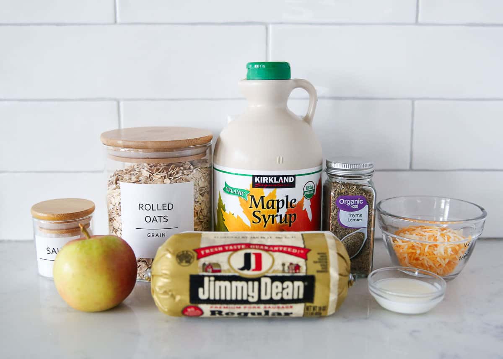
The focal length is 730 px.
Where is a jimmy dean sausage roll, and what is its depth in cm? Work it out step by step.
Location: (250, 274)
Opposite edges: (151, 275), (348, 272)
Apparent size = √((348 − 151)² + (275 − 272)²) = 197 px
Actual size ≈ 16.3 cm
Distance from the camera = focal length × actual size / apparent size = 730 × 16.3 / 197 = 60.4 cm
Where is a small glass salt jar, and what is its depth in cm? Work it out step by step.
Location: (58, 227)
Opposite edges: (38, 271), (77, 198)
Apparent size = √((77 − 38)² + (271 − 198)²) = 83 px
Actual size ≈ 7.9 cm
Distance from the camera = focal length × actual size / apparent size = 730 × 7.9 / 83 = 69.5 cm
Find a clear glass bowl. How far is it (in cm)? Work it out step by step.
Location: (430, 231)
Opposite edges: (379, 225), (476, 238)
Apparent size = √((476 − 379)² + (238 − 225)²) = 98 px
Actual size ≈ 9.4 cm
Distance from the camera = focal length × actual size / apparent size = 730 × 9.4 / 98 = 70.0 cm
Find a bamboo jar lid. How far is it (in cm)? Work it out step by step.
Location: (156, 138)
Opposite edges: (100, 138), (213, 137)
Apparent size = √((213 − 100)² + (138 − 137)²) = 113 px
Actual size ≈ 10.5 cm
Distance from the camera = focal length × actual size / apparent size = 730 × 10.5 / 113 = 67.8 cm
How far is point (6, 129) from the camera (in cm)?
78.2
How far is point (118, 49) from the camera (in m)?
0.77
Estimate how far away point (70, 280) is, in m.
0.62
